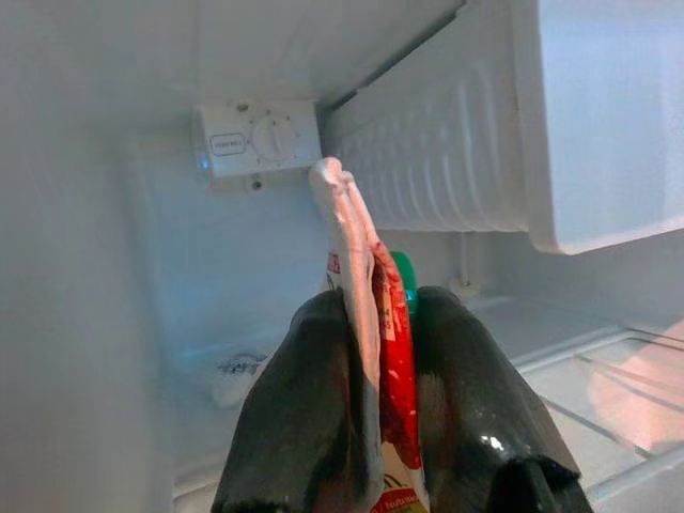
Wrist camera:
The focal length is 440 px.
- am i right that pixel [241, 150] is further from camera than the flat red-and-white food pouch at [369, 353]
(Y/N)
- Y
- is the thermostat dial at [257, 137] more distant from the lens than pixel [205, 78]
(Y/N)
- Y
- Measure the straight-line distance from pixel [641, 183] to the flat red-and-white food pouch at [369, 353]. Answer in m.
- 0.143 metres
